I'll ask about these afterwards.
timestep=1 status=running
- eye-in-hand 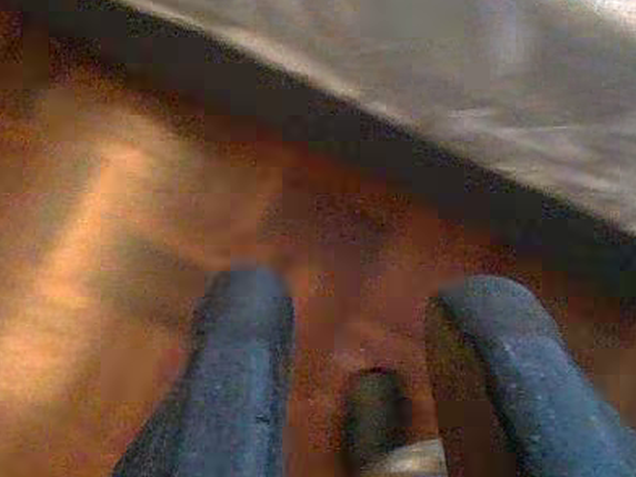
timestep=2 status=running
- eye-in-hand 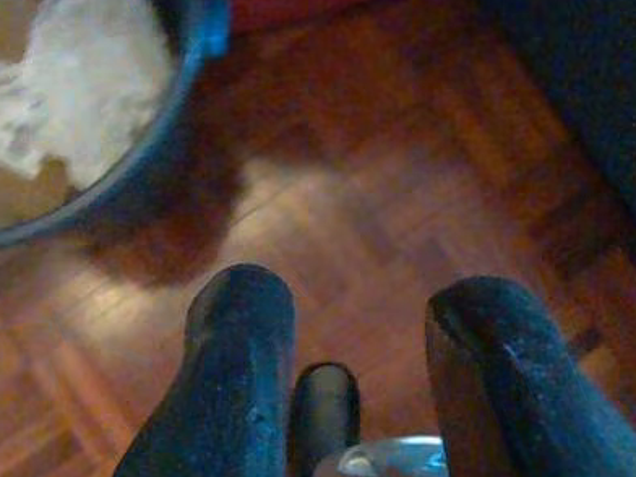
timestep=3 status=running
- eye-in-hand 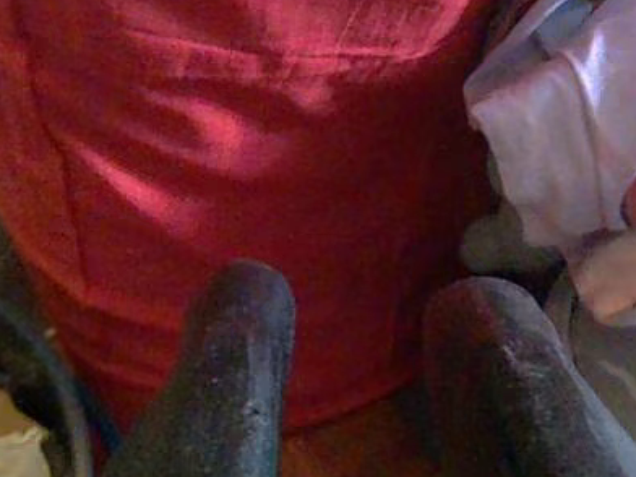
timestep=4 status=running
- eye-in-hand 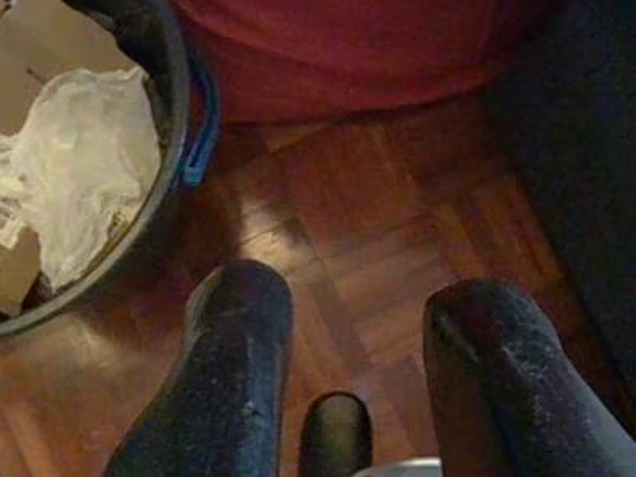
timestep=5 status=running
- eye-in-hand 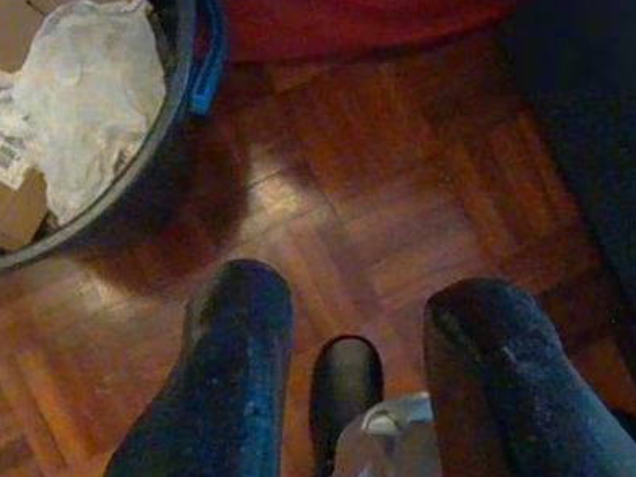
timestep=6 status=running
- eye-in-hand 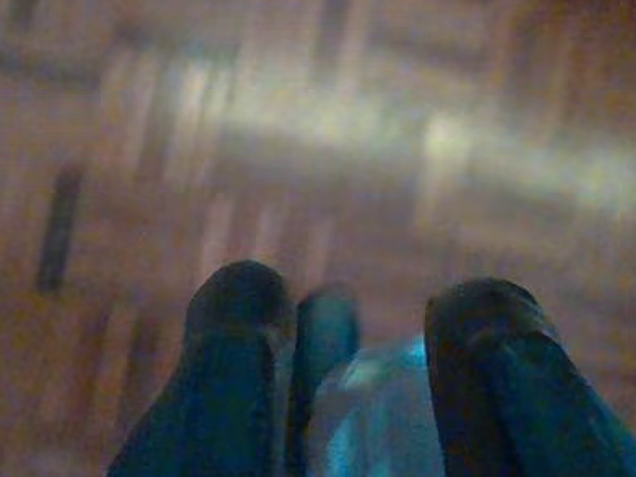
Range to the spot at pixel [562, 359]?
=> 7.4 centimetres
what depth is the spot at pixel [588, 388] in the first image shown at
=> 7.0 centimetres
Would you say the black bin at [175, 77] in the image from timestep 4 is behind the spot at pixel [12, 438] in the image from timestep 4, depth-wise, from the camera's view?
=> No
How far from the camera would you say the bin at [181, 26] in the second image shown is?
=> 43.9 centimetres
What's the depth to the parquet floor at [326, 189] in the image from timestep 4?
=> 68.1 centimetres
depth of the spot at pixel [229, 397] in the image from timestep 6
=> 6.4 centimetres
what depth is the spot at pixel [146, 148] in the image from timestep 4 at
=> 49.3 centimetres
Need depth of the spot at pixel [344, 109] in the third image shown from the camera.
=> 32.0 centimetres
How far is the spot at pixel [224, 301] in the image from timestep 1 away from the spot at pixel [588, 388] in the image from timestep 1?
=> 4.5 centimetres
